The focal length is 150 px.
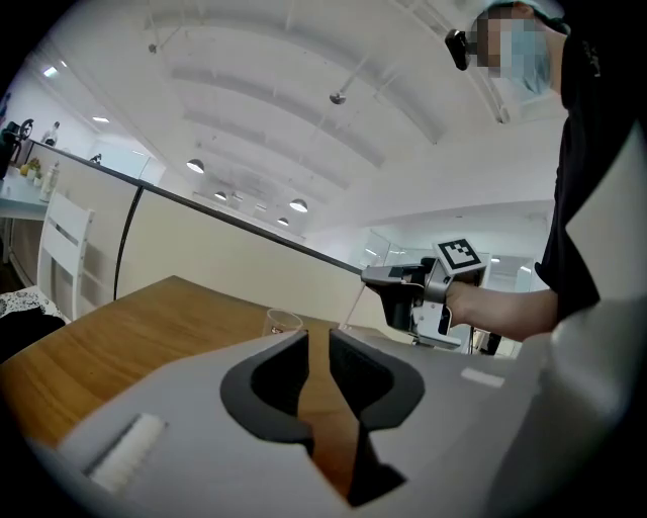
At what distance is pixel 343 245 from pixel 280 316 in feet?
13.09

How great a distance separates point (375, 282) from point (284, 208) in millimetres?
6357

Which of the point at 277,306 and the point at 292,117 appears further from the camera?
the point at 292,117

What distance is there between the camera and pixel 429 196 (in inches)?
74.45

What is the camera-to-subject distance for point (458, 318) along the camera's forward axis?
159mm

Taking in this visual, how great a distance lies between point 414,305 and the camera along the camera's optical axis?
217 millimetres

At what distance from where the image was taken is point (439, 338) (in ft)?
0.48

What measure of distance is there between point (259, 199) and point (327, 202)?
107.63 inches

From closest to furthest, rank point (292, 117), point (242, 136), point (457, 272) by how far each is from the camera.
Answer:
point (457, 272)
point (292, 117)
point (242, 136)

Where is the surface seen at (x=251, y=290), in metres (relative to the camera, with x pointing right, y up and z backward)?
(-0.279, -0.132, -0.558)

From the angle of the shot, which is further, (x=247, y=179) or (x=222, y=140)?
(x=247, y=179)

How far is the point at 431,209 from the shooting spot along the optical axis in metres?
1.83

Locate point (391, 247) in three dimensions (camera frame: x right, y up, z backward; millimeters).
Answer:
(2090, 299, -4378)

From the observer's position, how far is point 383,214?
9.187 feet

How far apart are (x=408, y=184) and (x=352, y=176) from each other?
1.84 m

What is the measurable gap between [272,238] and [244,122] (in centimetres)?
413.0

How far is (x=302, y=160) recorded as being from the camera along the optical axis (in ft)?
11.90

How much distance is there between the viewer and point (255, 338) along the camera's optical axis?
1.122ft

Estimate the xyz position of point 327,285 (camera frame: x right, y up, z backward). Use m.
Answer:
(0.020, -0.131, -0.688)

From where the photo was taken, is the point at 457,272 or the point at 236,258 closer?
the point at 457,272

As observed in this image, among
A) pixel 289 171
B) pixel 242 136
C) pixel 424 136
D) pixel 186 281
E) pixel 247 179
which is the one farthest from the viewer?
pixel 247 179

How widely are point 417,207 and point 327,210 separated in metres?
3.76

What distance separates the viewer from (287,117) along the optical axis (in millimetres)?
2481
